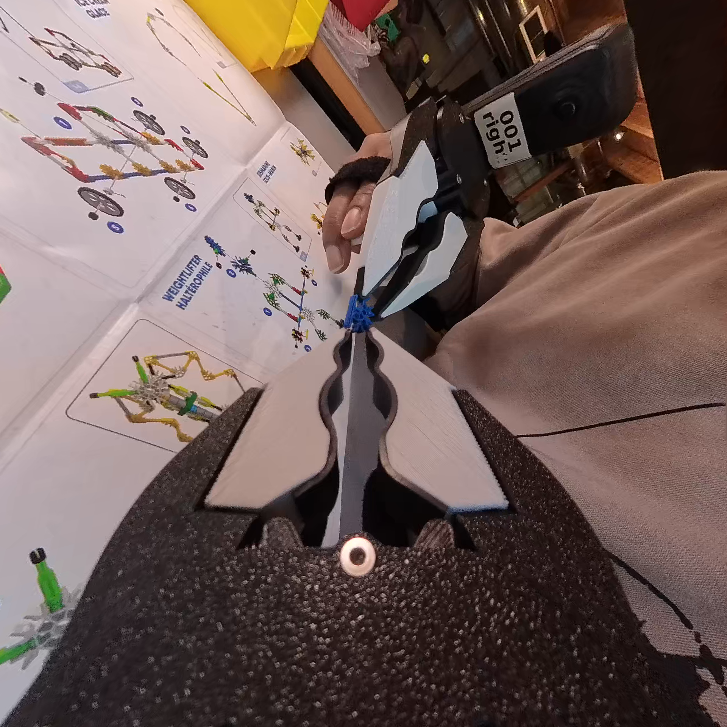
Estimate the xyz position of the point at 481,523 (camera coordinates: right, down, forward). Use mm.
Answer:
(24, 32, 61)

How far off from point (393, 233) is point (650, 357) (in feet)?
0.599

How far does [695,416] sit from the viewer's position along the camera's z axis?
6.63 inches

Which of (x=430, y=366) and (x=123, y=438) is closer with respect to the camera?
(x=123, y=438)

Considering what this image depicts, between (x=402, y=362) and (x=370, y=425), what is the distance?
144 millimetres

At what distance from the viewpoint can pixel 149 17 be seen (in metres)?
0.262

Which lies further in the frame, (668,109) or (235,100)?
(668,109)

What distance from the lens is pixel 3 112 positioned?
14.2cm

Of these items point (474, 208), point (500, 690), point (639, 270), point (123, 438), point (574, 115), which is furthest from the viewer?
point (639, 270)

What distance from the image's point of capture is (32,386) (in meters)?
0.108

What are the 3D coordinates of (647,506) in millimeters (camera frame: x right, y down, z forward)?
(149, 75, 161)

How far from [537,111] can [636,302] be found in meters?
0.145

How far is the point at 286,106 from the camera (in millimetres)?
415

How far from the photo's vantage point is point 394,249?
154 millimetres

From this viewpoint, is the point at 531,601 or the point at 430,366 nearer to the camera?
the point at 531,601

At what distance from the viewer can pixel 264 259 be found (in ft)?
0.786

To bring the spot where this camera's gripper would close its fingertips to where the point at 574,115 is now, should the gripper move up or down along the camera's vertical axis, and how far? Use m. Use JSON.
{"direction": "up", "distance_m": 0.121}

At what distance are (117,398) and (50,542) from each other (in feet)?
0.168

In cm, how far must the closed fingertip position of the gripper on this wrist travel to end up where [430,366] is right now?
17.2

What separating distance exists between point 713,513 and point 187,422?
0.828 feet

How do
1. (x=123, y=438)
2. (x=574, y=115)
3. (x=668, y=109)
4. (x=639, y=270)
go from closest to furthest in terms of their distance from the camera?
(x=123, y=438)
(x=574, y=115)
(x=639, y=270)
(x=668, y=109)

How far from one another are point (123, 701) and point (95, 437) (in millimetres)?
106

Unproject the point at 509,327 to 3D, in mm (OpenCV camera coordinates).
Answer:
(134, -33, 279)

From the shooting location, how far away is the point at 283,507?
6.5 centimetres

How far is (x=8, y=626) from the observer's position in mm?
84

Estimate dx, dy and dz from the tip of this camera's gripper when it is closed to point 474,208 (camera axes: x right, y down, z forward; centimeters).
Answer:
(7.6, -9.2, 5.7)

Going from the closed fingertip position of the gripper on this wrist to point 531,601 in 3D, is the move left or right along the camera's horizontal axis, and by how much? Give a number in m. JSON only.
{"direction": "right", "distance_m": 0.026}
